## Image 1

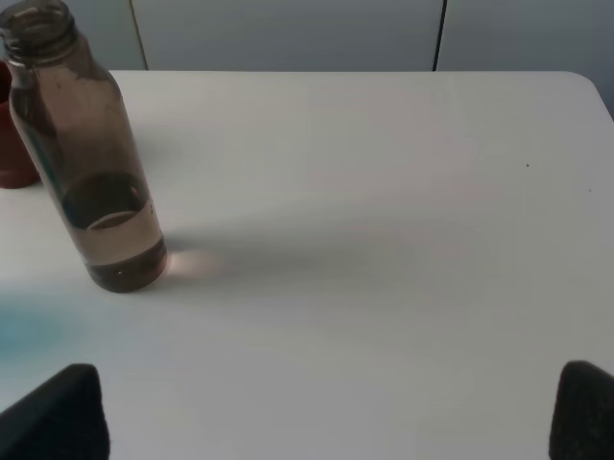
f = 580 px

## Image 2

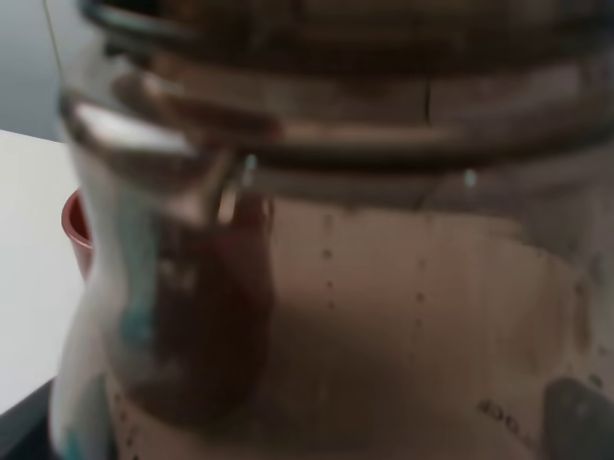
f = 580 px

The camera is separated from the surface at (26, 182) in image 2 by 18 inches.
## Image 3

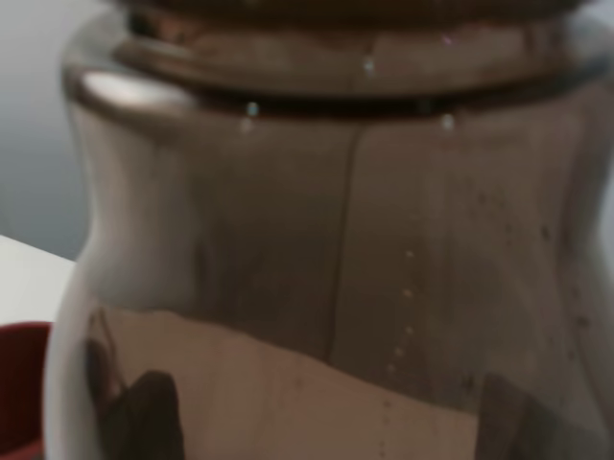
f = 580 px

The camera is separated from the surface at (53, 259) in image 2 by 15 inches.
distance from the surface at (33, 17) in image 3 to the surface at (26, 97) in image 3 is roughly 3 inches
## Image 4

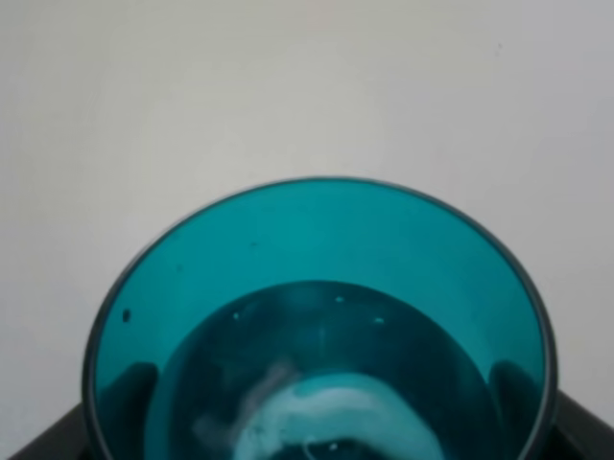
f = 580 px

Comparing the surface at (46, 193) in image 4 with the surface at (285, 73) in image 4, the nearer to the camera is the surface at (46, 193) in image 4.
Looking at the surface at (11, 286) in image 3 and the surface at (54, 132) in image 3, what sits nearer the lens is the surface at (11, 286) in image 3.
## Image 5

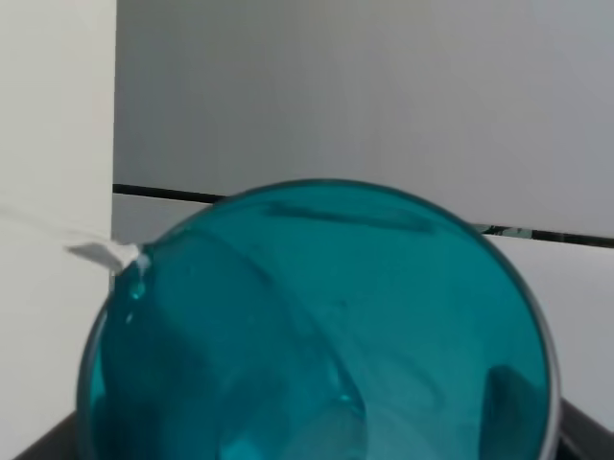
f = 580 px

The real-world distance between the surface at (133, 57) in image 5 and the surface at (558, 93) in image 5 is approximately 11 inches.
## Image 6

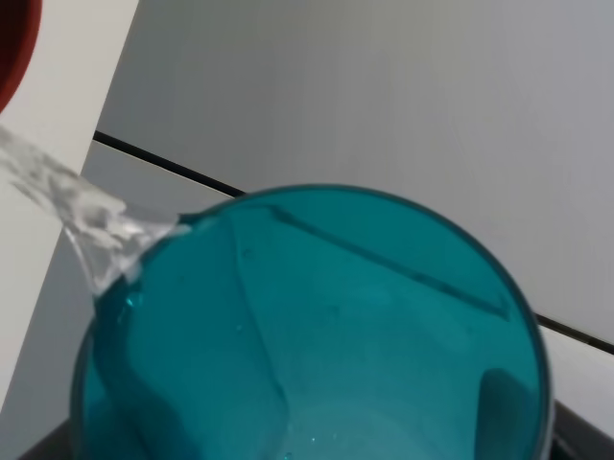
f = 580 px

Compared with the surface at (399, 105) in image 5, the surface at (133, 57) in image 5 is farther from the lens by 3 inches.
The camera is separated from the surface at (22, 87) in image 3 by 22 inches.
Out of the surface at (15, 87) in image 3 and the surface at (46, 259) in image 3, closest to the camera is the surface at (46, 259) in image 3.
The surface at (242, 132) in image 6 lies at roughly 14 inches from the camera.
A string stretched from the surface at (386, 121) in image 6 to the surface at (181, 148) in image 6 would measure 5 inches.
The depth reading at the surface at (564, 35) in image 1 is 29 inches.
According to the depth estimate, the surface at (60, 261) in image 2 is 15 inches from the camera.
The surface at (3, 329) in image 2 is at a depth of 13 inches.
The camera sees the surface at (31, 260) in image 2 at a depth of 15 inches.
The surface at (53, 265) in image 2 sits 15 inches from the camera.
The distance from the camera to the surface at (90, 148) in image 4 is 12 inches.
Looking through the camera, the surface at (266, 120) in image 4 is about 12 inches away.
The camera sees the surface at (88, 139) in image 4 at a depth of 12 inches.
